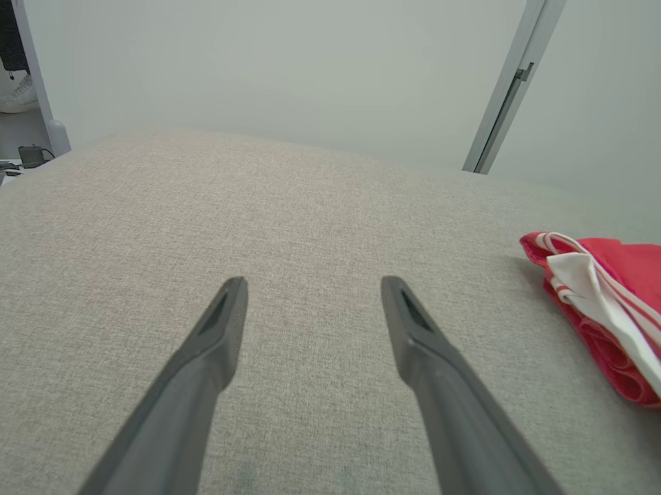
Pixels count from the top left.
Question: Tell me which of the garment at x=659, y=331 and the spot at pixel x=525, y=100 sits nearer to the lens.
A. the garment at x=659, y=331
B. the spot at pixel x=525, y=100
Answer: A

